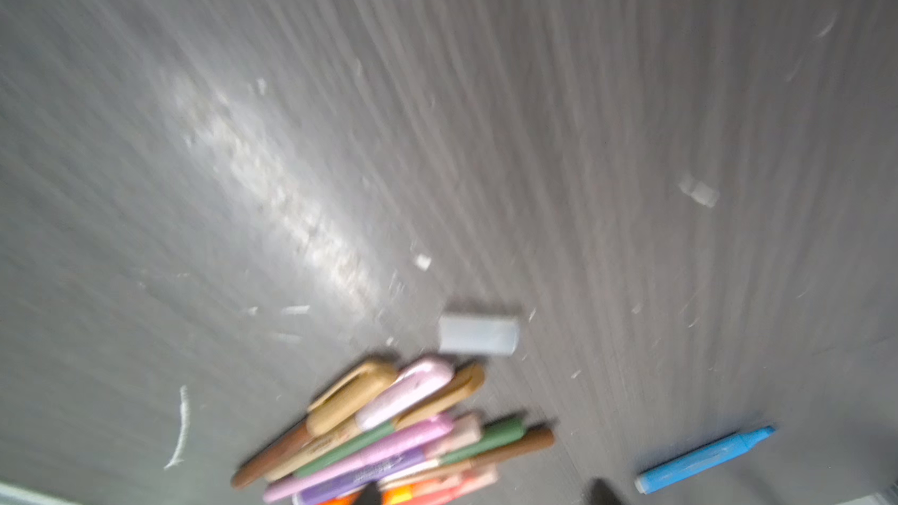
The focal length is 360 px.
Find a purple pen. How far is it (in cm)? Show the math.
Position in the image: (314, 494)
Endpoints: (293, 503), (424, 454)
Span in the image = sqrt((424 - 293)**2 + (503 - 454)**2) = 140 px
Real span ~ 9.3 cm
Distance = focal length * real span / span in the image = 360 * 9.3 / 140 = 23.9 cm
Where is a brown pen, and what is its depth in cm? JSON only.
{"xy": [538, 439], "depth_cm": 23.9}
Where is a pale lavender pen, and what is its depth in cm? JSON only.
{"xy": [434, 428], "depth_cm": 20.4}
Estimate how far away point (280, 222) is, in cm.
12.6
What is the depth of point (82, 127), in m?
0.099
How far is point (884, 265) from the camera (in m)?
0.198
